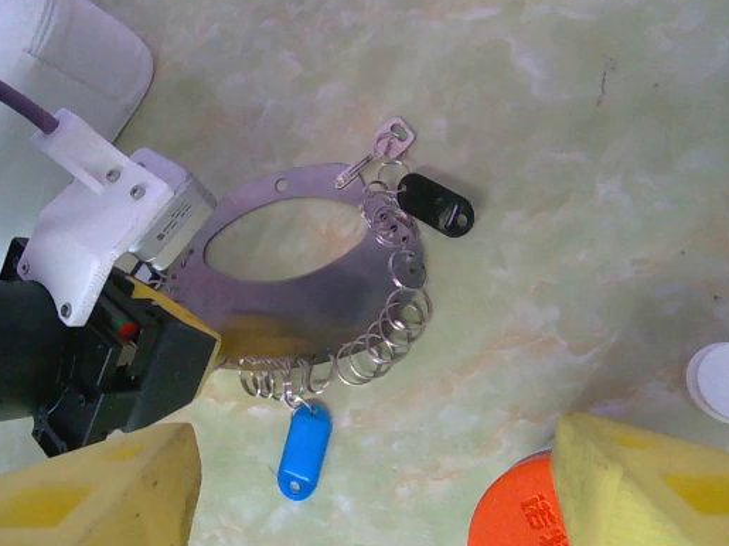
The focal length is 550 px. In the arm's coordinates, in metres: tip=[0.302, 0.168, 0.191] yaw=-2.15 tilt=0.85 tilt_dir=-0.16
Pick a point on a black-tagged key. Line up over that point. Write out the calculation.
Black-tagged key: pixel (435, 205)
Where the gripper would land: (546, 422)
Offset right in the picture ≈ -0.042 m
Offset up in the picture ≈ 0.109 m
Picture right, in the arm's axes = (cos(yaw), sin(yaw)) = (cos(-2.15), sin(-2.15)) = (-0.547, -0.837)
Picture up, in the arm's axes = (-sin(yaw), cos(yaw)) = (0.837, -0.547)
Move = offset right × picture right + offset up × picture up = -0.042 × (-0.547, -0.837) + 0.109 × (0.837, -0.547) = (0.114, -0.024) m
New position = tip + move = (0.302, 0.168) + (0.114, -0.024) = (0.416, 0.144) m
Length of the move = √(0.114² + (-0.024)²) = 0.116 m
Lined up before moving (within 0.02 m)? 0.116 ≥ 0.02, so no
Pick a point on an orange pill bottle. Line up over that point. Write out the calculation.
Orange pill bottle: pixel (531, 528)
Where the gripper would land: (546, 422)
Offset right in the picture ≈ 0.010 m, ignoring height (the point only appears left of the landing spot because of the viewpoint)
Offset up in the picture ≈ -0.024 m
Picture right, in the arm's axes = (cos(yaw), sin(yaw)) = (cos(-2.15), sin(-2.15)) = (-0.547, -0.837)
Picture up, in the arm's axes = (-sin(yaw), cos(yaw)) = (0.837, -0.547)
Move = offset right × picture right + offset up × picture up = 0.010 × (-0.547, -0.837) + (-0.024) × (0.837, -0.547) = (-0.026, 0.005) m
New position = tip + move = (0.302, 0.168) + (-0.026, 0.005) = (0.276, 0.173) m
Length of the move = √((-0.026)² + 0.005²) = 0.026 m
Lined up before moving (within 0.02 m)? 0.026 ≥ 0.02, so no
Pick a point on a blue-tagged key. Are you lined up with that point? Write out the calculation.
Blue-tagged key: pixel (306, 449)
Where the gripper would land: (546, 422)
Offset right in the picture ≈ -0.119 m
Offset up in the picture ≈ -0.011 m
Picture right, in the arm's axes = (cos(yaw), sin(yaw)) = (cos(-2.15), sin(-2.15)) = (-0.547, -0.837)
Picture up, in the arm's axes = (-sin(yaw), cos(yaw)) = (0.837, -0.547)
Move = offset right × picture right + offset up × picture up = -0.119 × (-0.547, -0.837) + (-0.011) × (0.837, -0.547) = (0.056, 0.106) m
New position = tip + move = (0.302, 0.168) + (0.056, 0.106) = (0.358, 0.274) m
Length of the move = √(0.056² + 0.106²) = 0.120 m
Lined up (within 0.02 m)? 0.120 ≥ 0.02, so no
